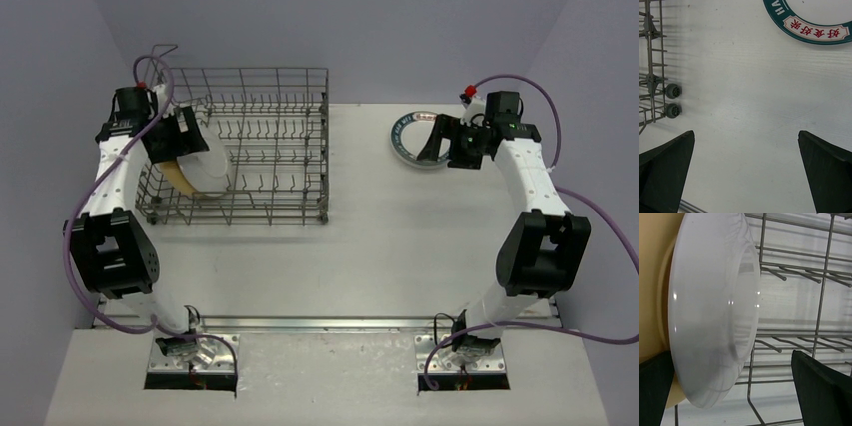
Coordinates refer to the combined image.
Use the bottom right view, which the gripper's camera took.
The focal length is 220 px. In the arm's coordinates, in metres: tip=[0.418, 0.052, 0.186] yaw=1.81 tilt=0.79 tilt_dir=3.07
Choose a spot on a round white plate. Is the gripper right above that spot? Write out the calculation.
Round white plate: pixel (714, 301)
Where the gripper would land: (729, 352)
Gap right in the picture ≈ -0.013 m
Gap up in the picture ≈ 0.037 m
Picture right, in the arm's axes = (cos(yaw), sin(yaw)) = (cos(1.81), sin(1.81)) = (-0.237, 0.972)
Picture up, in the arm's axes = (-sin(yaw), cos(yaw)) = (-0.972, -0.237)
Move = gap right × picture right + gap up × picture up = -0.013 × (-0.237, 0.972) + 0.037 × (-0.972, -0.237) = (-0.033, -0.021) m
Target = tip + move = (0.418, 0.052) + (-0.033, -0.021) = (0.385, 0.031) m
Distance to move = √((-0.033)² + (-0.021)²) = 0.039 m
Lined up (within 0.02 m)? 0.039 ≥ 0.02, so no
